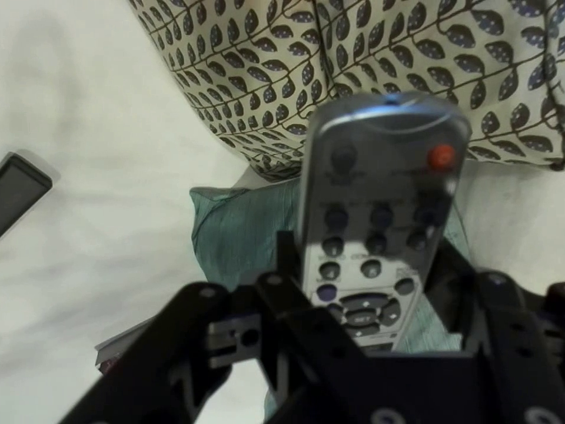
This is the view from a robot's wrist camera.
Can you tell me whether the surface at (112, 199) or the surface at (352, 384) is closer to the camera?
Answer: surface at (352, 384)
I want the one farther from the camera, the surface at (514, 91) or the surface at (139, 244).
Answer: surface at (139, 244)
Which lies at a shorter distance from the camera: the surface at (23, 390) or the surface at (102, 211)?
Answer: surface at (102, 211)
